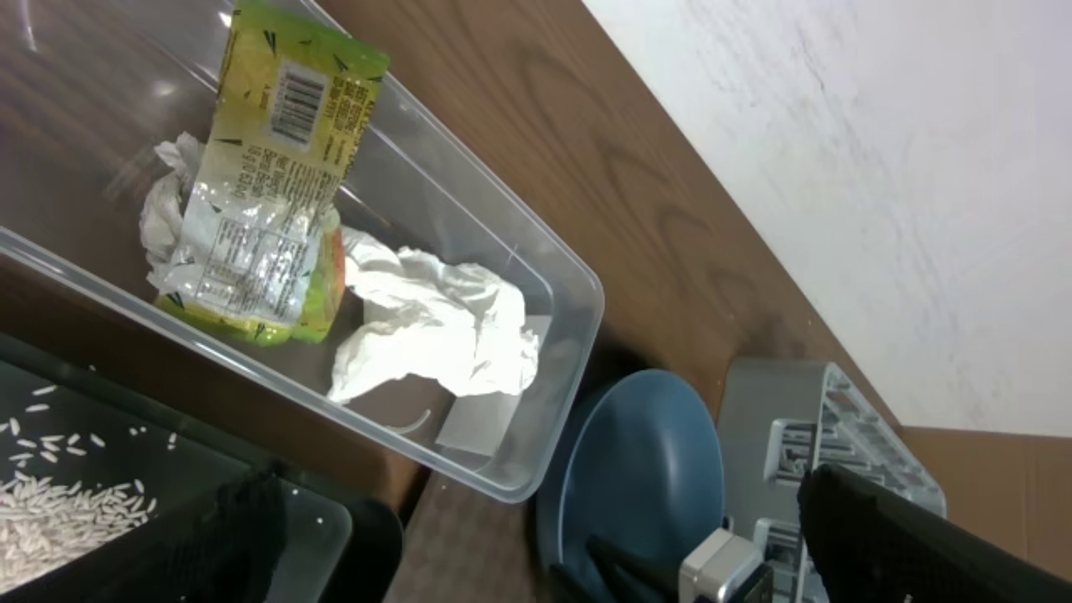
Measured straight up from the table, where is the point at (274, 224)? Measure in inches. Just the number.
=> 2.9
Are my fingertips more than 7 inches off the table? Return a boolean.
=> true
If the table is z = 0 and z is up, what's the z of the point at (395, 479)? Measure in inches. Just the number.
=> 0.0
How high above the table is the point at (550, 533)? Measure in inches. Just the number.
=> 1.5
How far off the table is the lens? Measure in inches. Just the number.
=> 11.9
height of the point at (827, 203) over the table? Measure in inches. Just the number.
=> 3.5
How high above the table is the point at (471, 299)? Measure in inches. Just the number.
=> 2.2
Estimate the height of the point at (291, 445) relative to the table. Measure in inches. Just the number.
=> 0.0
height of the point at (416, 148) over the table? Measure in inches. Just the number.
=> 3.1
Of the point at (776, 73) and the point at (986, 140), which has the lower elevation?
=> point at (776, 73)
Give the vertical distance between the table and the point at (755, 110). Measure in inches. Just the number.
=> 3.1
